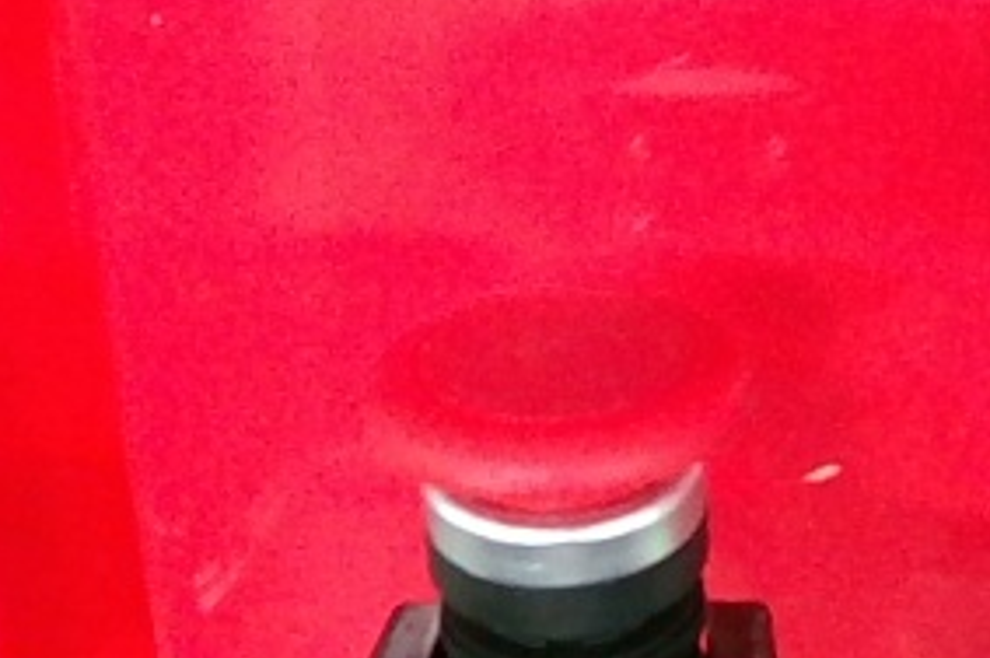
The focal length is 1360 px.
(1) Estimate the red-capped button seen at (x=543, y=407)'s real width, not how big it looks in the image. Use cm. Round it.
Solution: approx. 3 centimeters
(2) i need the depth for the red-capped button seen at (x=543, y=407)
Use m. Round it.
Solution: approx. 0.13 meters
